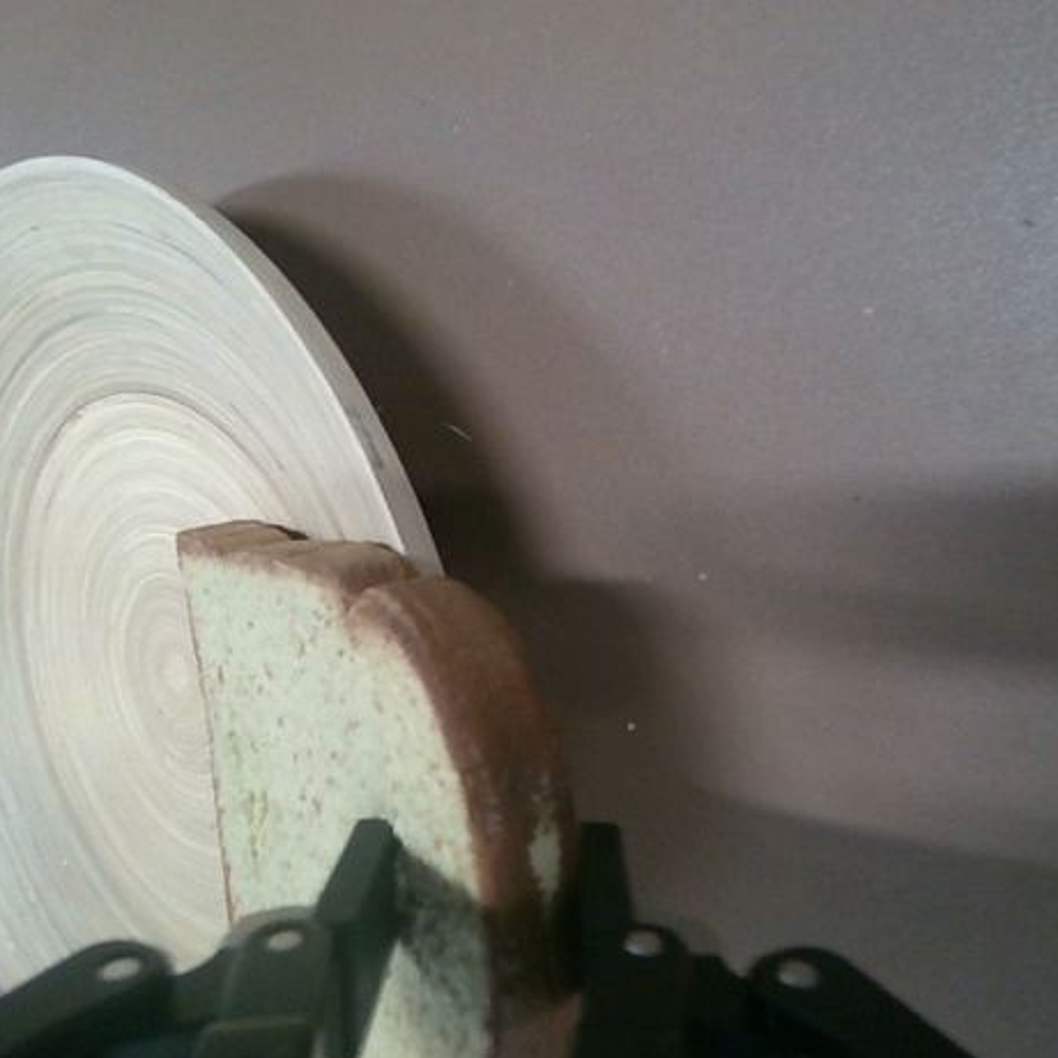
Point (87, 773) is 1.8 cm above the table.
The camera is 15.9 cm above the table.
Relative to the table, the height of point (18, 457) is 2.5 cm.
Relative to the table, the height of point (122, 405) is 1.9 cm.
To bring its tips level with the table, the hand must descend 4.5 cm.
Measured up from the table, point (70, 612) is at 1.7 cm.
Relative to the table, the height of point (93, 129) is 0.0 cm.
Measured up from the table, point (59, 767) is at 2.1 cm.
